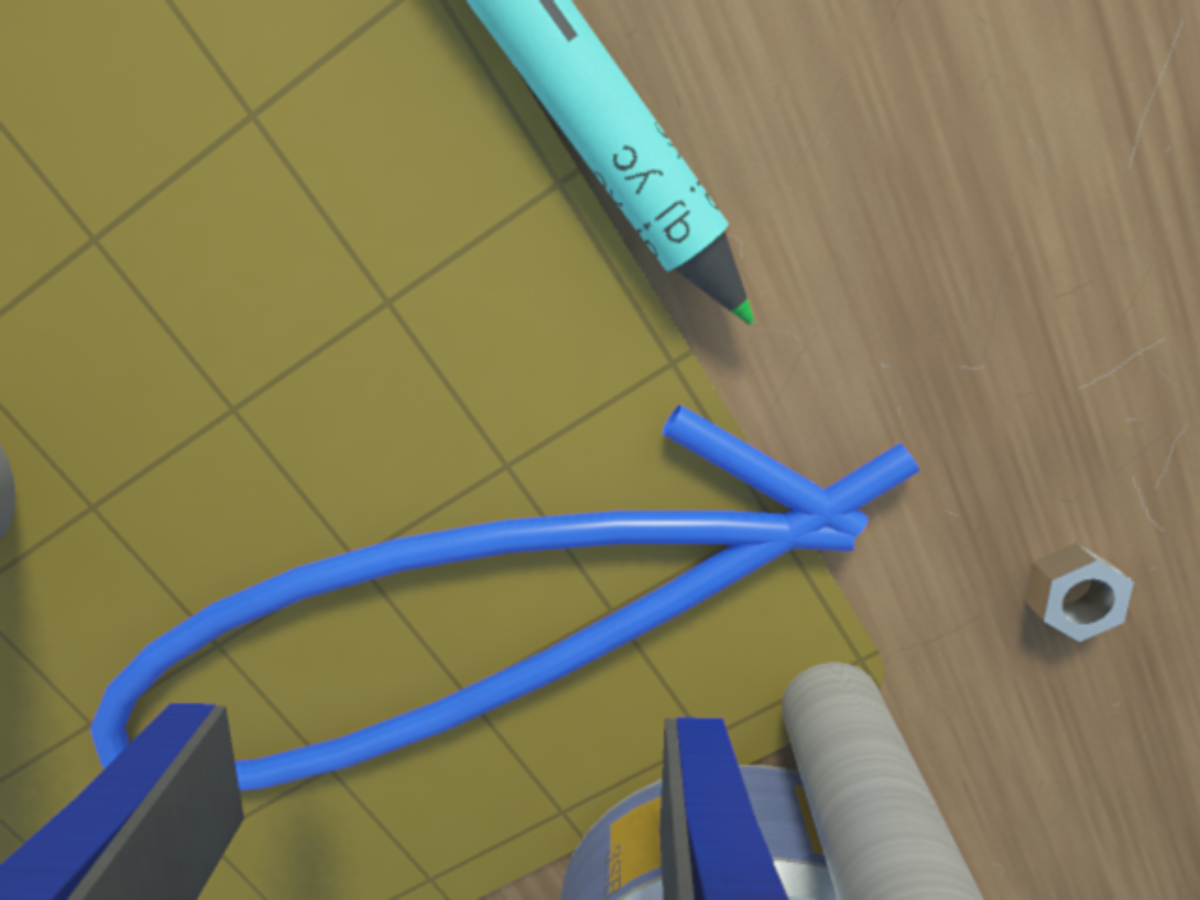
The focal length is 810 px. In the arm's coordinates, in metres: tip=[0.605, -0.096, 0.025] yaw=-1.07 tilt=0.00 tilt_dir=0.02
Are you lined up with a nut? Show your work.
Nut: pixel (1088, 608)
Going straight down, the gripper lands at: (487, 632)
Error right in the image: about 0.127 m
Error up in the image: about 0.011 m
Image right, in the arm's axes = (cos(yaw), sin(yaw)) = (cos(-1.07), sin(-1.07)) = (0.480, -0.877)
Image up, in the arm's axes = (-sin(yaw), cos(yaw)) = (0.877, 0.480)
Move = error right * image right + error up * image up = 0.127 * (0.480, -0.877) + 0.011 * (0.877, 0.480) = (0.071, -0.106) m
Target = tip + move = (0.605, -0.096) + (0.071, -0.106) = (0.676, -0.202) m
Length of the move = sqrt(0.071^2 + (-0.106)^2) = 0.128 m
Lined up (within 0.02 m)? 0.128 >= 0.02, so no
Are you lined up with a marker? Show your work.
Marker: pixel (619, 141)
Going straight down, the gripper lands at: (487, 632)
Error right in the image: about 0.027 m
Error up in the image: about 0.101 m
Image right, in the arm's axes = (cos(yaw), sin(yaw)) = (cos(-1.07), sin(-1.07)) = (0.480, -0.877)
Image up, in the arm's axes = (-sin(yaw), cos(yaw)) = (0.877, 0.480)
Move = error right * image right + error up * image up = 0.027 * (0.480, -0.877) + 0.101 * (0.877, 0.480) = (0.102, 0.025) m
Target = tip + move = (0.605, -0.096) + (0.102, 0.025) = (0.707, -0.071) m
Length of the move = sqrt(0.102^2 + 0.025^2) = 0.105 m
Lined up (within 0.02 m)? 0.105 >= 0.02, so no
